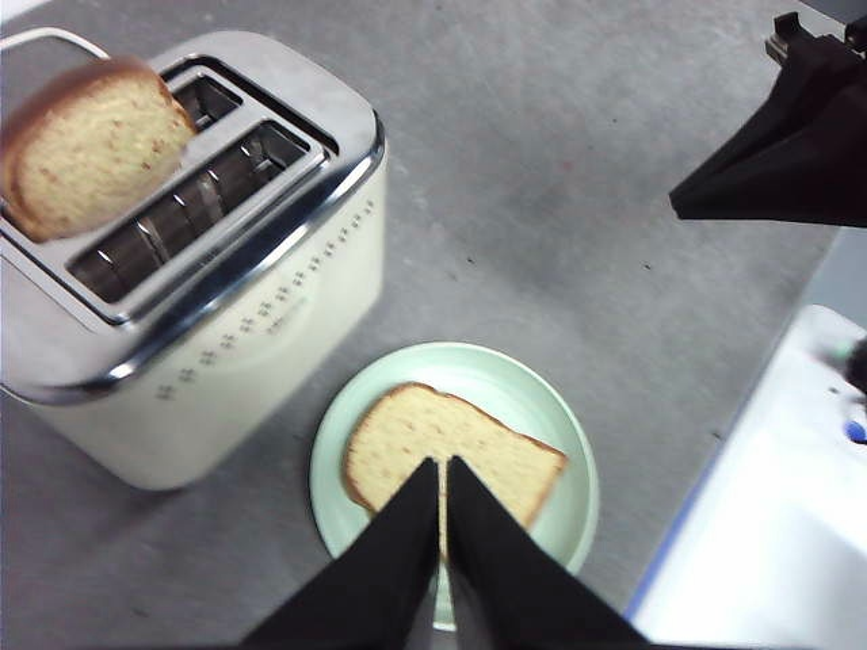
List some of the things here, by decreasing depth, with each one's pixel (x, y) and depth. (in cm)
- light green plate: [495, 382], 49.9 cm
- bread slice: [412, 423], 46.0 cm
- bread slice: [92, 144], 31.9 cm
- silver toaster: [155, 339], 29.4 cm

